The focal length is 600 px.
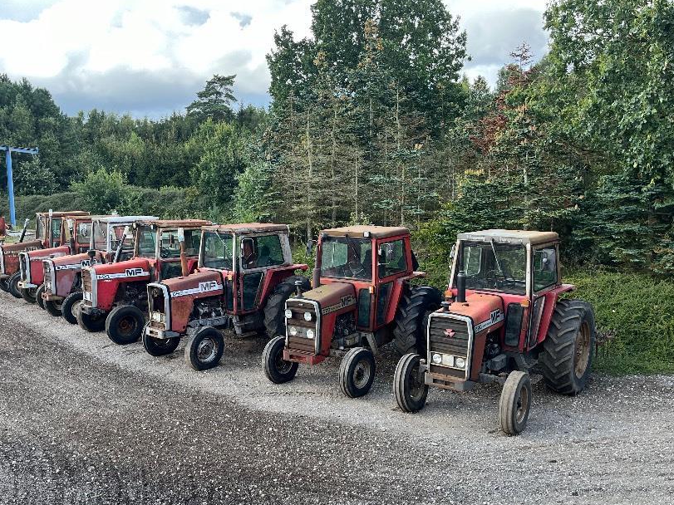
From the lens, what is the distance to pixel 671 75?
11.0 m

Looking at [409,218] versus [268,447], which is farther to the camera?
[409,218]

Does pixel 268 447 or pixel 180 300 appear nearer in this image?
pixel 268 447

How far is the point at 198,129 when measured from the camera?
182 feet

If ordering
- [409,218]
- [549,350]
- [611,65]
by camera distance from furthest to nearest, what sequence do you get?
[409,218] > [611,65] > [549,350]

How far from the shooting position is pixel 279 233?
10.4 metres

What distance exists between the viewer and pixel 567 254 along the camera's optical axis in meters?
14.2

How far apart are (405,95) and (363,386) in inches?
837

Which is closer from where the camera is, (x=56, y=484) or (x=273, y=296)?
(x=56, y=484)

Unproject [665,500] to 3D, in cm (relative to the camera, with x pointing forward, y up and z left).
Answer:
(531, -213, -281)

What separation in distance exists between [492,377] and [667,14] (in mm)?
7575

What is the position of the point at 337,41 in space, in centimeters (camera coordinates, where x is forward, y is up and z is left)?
(3107, 1080, -2)

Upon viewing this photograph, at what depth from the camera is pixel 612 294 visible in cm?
1197

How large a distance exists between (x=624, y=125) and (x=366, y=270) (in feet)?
20.3

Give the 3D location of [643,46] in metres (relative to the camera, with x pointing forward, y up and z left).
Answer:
(12.19, 4.03, -5.97)

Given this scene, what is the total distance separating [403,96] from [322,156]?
8823 millimetres

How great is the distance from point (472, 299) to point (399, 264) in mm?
1713

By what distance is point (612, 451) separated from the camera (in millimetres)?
6282

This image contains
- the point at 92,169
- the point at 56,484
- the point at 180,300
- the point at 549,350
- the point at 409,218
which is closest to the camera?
the point at 56,484

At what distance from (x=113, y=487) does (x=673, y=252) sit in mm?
11289

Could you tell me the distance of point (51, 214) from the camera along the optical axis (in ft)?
51.8

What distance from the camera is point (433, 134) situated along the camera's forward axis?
29.2 metres

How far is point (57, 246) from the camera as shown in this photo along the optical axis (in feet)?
50.6
